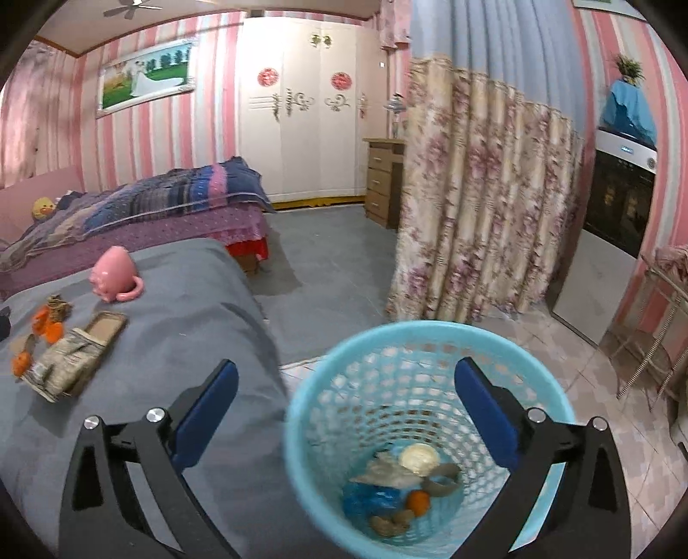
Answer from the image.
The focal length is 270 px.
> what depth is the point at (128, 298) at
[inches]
Roughly 12.1 inches from the viewpoint.
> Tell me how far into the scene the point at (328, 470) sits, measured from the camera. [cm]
22.2 centimeters or so.
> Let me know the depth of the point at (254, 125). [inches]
Looks like 81.8 inches.
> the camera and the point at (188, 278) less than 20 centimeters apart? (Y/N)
N
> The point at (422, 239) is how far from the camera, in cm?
Its depth is about 75.1 centimeters.
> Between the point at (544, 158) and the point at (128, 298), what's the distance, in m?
Roughly 1.247 meters.
